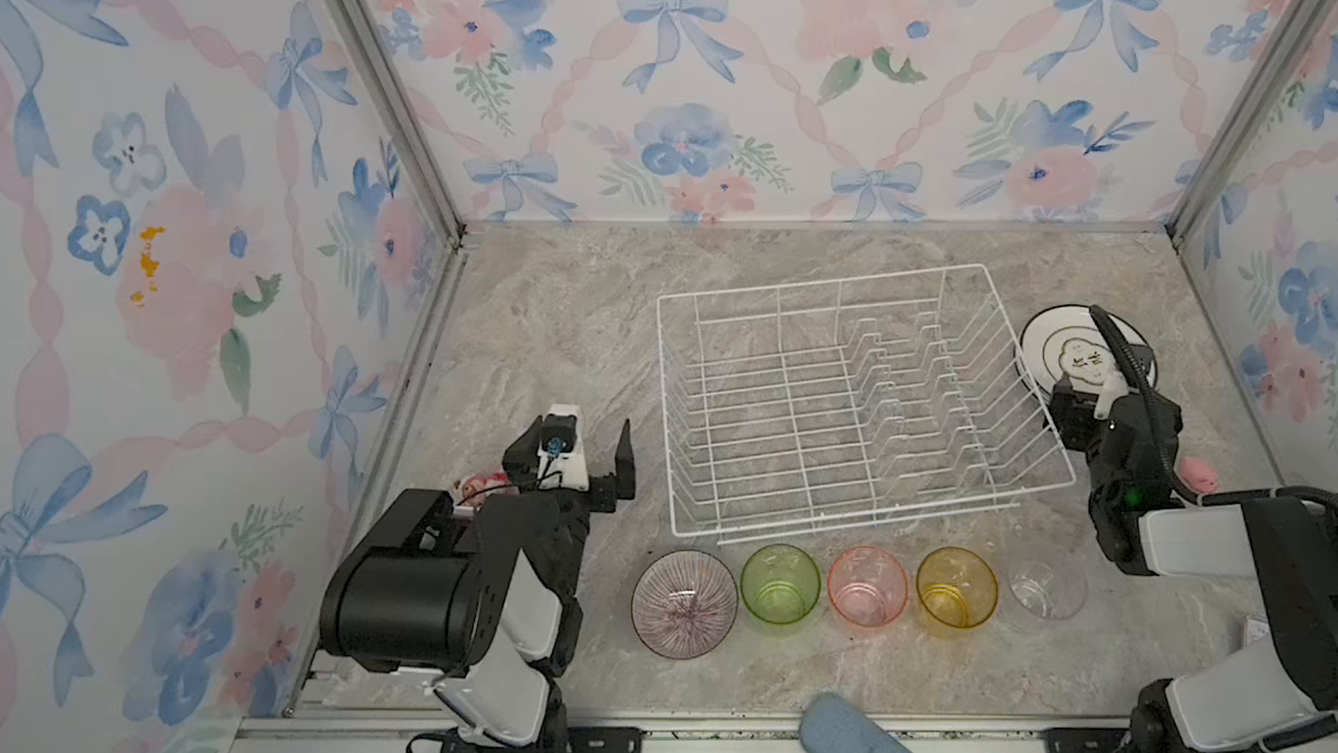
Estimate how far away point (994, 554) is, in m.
0.899
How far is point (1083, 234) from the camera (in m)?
1.227
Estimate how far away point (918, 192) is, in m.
1.224
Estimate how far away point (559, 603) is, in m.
0.695
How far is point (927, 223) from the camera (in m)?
1.272
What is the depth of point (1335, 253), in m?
0.932
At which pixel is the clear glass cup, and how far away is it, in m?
(1040, 590), 0.866 m
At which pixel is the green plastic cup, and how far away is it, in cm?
(781, 582), 86.3 cm
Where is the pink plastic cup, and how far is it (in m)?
(868, 586), 0.863 m
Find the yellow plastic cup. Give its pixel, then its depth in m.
(957, 587), 0.858 m
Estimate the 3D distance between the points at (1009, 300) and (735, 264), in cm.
41.8
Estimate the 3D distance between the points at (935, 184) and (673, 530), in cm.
70.0
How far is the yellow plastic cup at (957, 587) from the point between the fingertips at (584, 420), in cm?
46.6
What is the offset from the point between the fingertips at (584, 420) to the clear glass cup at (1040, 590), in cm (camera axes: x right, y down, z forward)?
52.3, 18.9, -2.2
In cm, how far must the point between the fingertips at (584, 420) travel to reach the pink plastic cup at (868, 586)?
37.7
